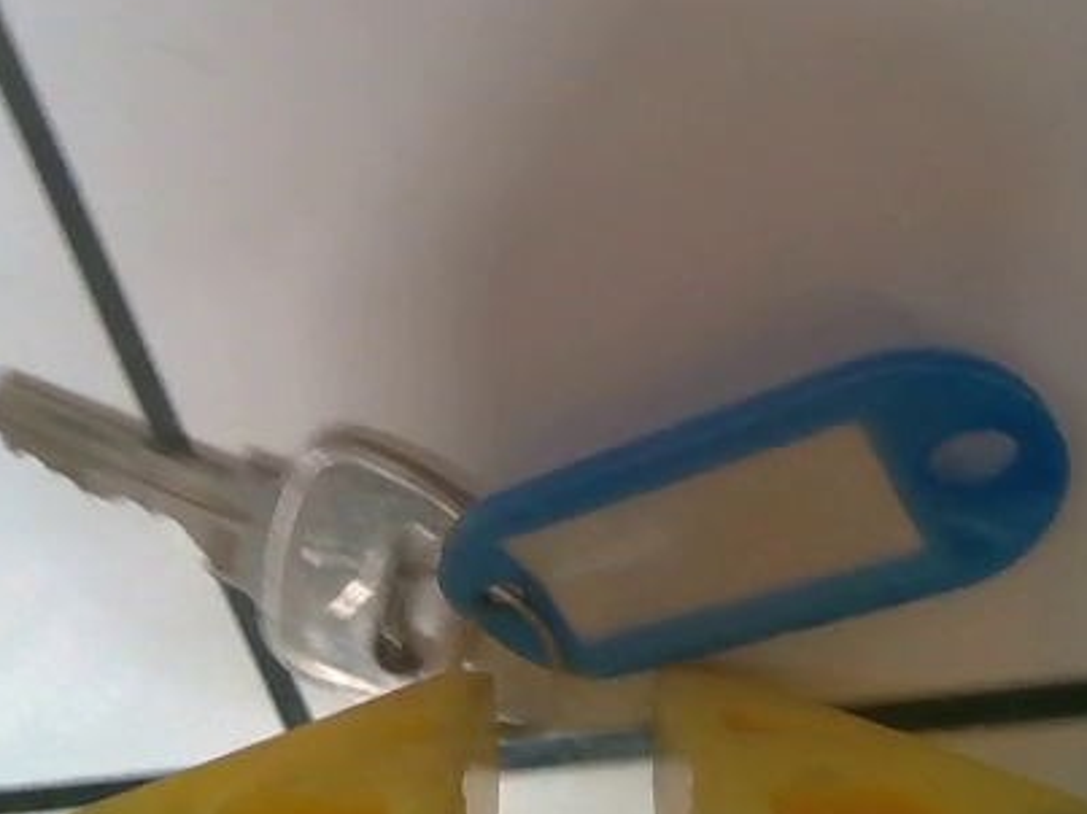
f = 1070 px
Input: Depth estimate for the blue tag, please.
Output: The depth of the blue tag is 8.0 centimeters.
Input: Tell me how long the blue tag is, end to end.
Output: The longest visible dimension of the blue tag is 5.2 centimeters.
